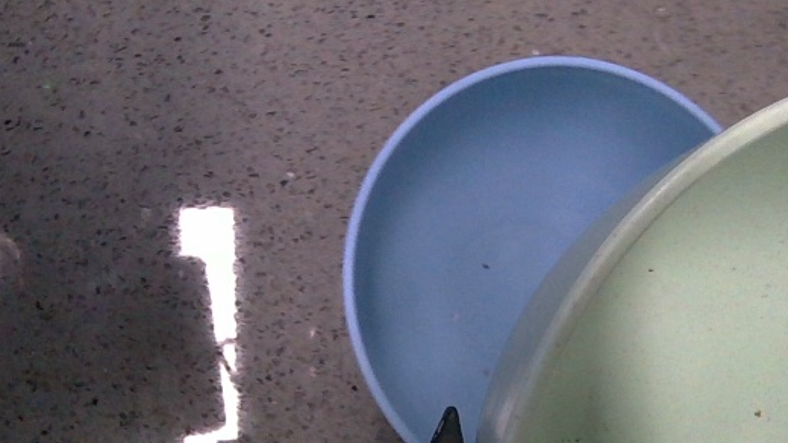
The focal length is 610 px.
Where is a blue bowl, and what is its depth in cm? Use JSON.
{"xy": [522, 152], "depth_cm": 19.4}
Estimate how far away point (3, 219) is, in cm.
19.9
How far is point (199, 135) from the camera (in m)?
0.210
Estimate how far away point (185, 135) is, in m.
0.209
